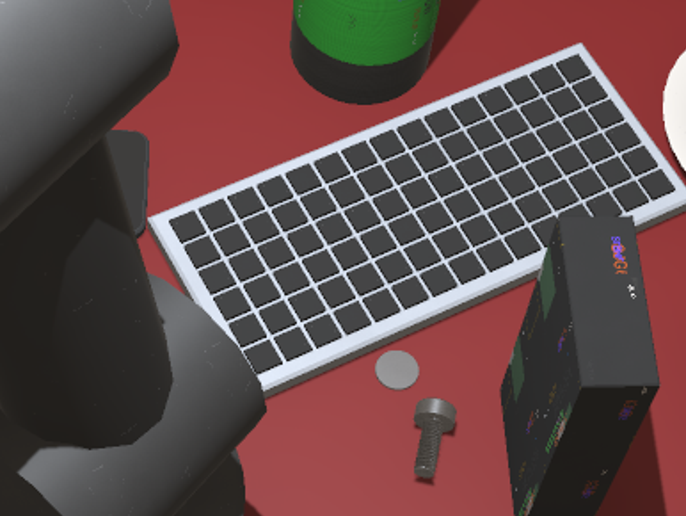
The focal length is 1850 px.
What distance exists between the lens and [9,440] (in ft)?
2.73

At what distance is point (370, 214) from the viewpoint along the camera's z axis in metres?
1.08

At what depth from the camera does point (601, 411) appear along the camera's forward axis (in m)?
0.87

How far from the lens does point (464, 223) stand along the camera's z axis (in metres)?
1.08

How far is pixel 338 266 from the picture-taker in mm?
1066

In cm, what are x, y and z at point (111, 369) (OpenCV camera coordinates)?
(-10.1, 4.8, 80.3)

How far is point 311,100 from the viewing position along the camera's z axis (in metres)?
1.14

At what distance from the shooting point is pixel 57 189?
2.348ft

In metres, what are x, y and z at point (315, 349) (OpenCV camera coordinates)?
(-0.015, 0.051, 1.036)

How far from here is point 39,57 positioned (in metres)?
0.66
